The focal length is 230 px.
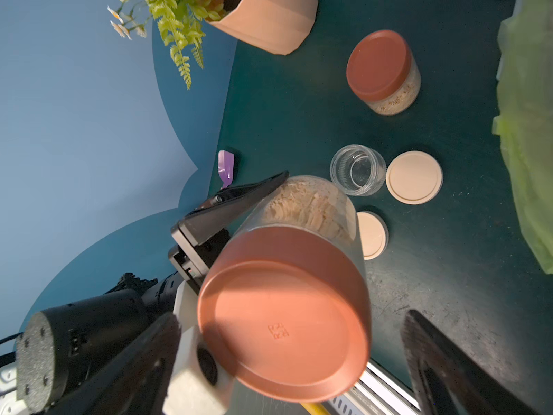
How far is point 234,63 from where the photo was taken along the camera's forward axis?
0.650m

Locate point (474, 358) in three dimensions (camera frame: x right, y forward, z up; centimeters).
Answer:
(28.2, 33.3, -20.0)

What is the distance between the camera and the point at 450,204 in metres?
0.341

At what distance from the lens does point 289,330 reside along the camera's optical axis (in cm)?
10.0

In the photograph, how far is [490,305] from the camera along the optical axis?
0.318 metres

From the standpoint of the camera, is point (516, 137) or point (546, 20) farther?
point (516, 137)

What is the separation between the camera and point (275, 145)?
56.0 cm

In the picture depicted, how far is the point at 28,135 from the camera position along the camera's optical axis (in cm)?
46.8

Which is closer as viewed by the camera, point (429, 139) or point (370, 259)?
point (429, 139)

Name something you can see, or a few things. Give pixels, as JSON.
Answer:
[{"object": "tipped jar", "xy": [343, 230]}]

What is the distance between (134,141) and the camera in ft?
1.958

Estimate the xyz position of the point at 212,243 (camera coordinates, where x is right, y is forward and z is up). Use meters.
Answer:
(-0.049, 0.182, -0.025)

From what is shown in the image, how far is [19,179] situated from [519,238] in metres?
0.866

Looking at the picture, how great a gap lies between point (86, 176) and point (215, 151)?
331 mm

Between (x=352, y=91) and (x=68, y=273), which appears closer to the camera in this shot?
(x=352, y=91)

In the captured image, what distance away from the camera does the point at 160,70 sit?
1.857 ft

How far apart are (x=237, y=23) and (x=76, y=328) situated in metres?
0.453

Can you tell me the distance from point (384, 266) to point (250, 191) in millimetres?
331
